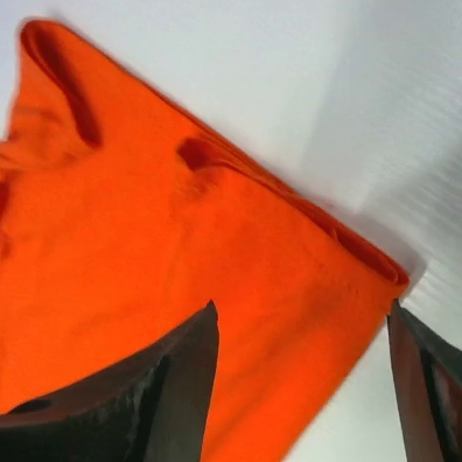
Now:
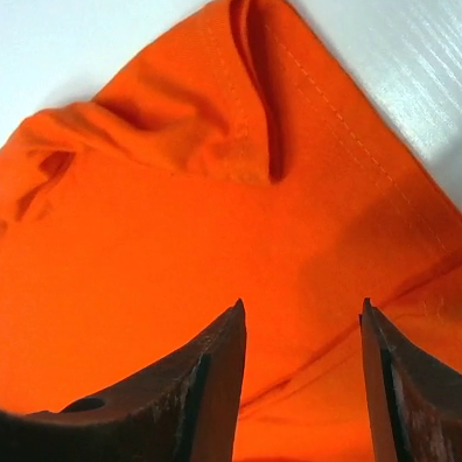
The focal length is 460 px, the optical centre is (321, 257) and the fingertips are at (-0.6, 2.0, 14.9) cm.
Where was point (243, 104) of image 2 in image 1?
[58, 101]
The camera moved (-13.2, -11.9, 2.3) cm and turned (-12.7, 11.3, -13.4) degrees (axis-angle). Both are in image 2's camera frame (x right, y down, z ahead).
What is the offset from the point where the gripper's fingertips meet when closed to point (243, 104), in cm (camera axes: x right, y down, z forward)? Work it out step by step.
Same point in image 1: (58, 101)
Lens distortion: small
With the camera's turn undone = (58, 101) rotated by (12.7, -11.3, 13.4) degrees = (-56, -151)
Shift in x = -56 - 243 = -299 px
Pixels from centre = -56 - 321 = -377 px
Depth = (focal length × move right - pixels from centre × move ahead) / shift = (460 × (-13.2) - (-377) × 2.3) / (-299) = (-6072 - (-867.1)) / (-299) = -5204.9 / (-299) = 17.4 cm
Right of the camera = (x - centre x) × depth / focal length = (243 - 321) × 17.4 / 460 = -3.0 cm
Down from the camera = (y - centre y) × depth / focal length = (104 - 257) × 17.4 / 460 = -5.8 cm
From the fingertips = (right, down, depth) - fingertips = (-3.0, -5.8, 17.4) - (-0.6, 2.0, 14.9) = (-2.4, -7.8, 2.5) cm
Between the fingers? no
